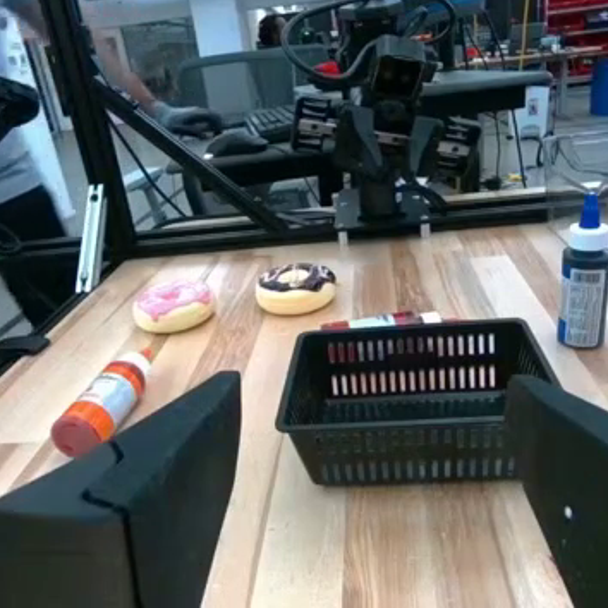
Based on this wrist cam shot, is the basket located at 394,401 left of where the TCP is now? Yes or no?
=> no
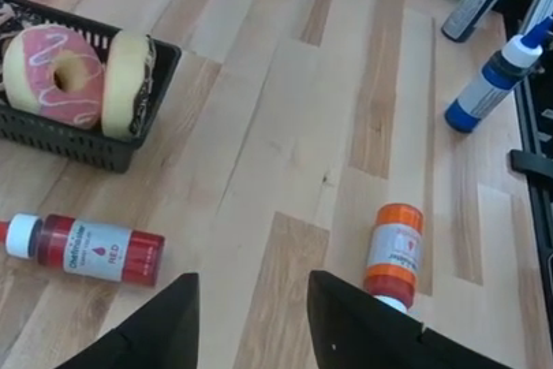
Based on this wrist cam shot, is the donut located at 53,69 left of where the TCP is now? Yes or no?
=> yes
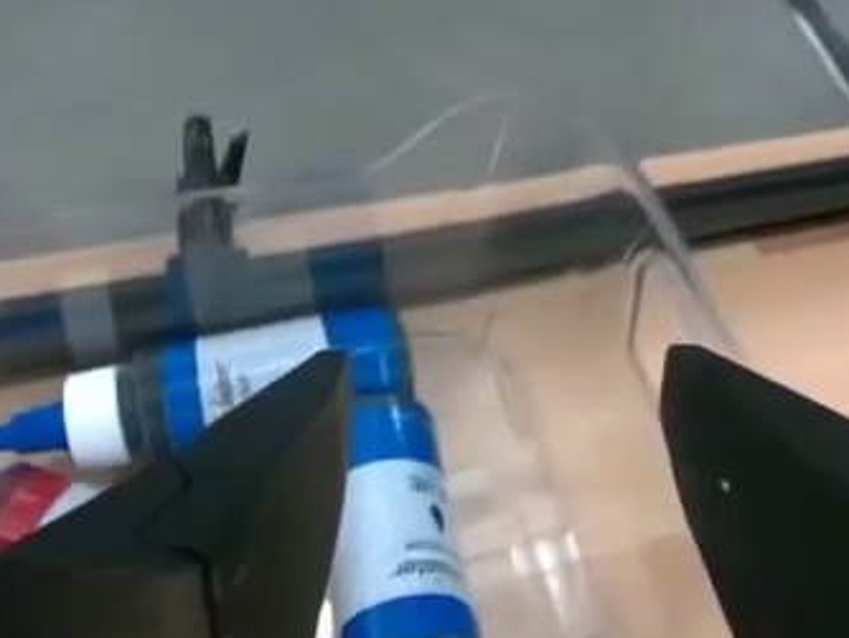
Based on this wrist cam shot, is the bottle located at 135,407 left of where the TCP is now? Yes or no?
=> yes
